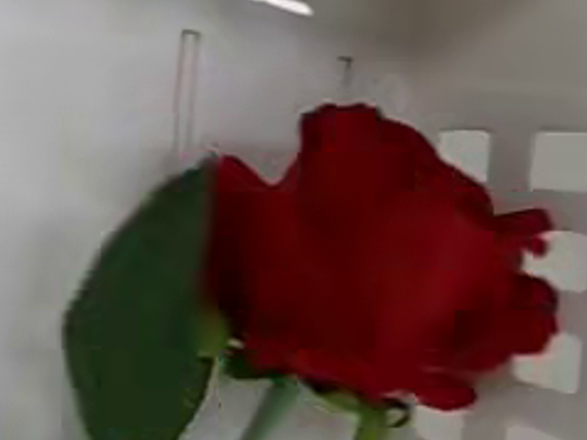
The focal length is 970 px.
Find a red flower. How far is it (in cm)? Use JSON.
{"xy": [372, 259], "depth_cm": 20.7}
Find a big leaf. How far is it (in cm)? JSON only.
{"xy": [133, 342], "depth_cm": 22.6}
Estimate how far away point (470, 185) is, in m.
0.220
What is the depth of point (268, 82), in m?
0.265
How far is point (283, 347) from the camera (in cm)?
21.0
